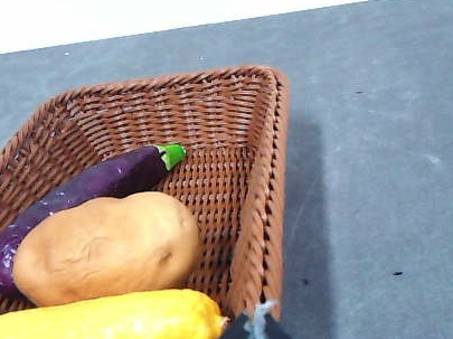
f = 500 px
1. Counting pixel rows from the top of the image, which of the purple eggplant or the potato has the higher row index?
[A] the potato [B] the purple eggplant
A
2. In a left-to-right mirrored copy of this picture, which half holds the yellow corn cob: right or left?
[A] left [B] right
B
